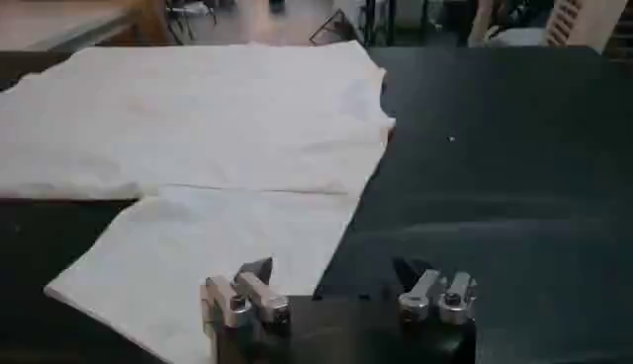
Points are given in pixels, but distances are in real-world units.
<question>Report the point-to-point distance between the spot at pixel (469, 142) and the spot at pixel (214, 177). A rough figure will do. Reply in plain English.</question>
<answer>The direct distance between the spot at pixel (469, 142) and the spot at pixel (214, 177) works out to 282 mm.</answer>
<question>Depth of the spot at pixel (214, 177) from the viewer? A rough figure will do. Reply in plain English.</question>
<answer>From where the picture was taken, the spot at pixel (214, 177) is about 318 mm away.</answer>
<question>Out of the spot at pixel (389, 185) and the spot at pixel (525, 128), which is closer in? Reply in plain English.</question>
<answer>Of the spot at pixel (389, 185) and the spot at pixel (525, 128), nearest the camera position is the spot at pixel (389, 185).</answer>
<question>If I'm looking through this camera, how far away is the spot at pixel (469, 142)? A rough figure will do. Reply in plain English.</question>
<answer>The spot at pixel (469, 142) is at a depth of 366 mm.</answer>
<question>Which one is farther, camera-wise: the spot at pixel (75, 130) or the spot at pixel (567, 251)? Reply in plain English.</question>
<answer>From the camera's viewpoint, the farther of the spot at pixel (75, 130) and the spot at pixel (567, 251) is the spot at pixel (75, 130).</answer>
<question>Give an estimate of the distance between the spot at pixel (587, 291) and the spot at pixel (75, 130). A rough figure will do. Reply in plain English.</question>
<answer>The spot at pixel (587, 291) and the spot at pixel (75, 130) sit about 538 mm from each other.</answer>
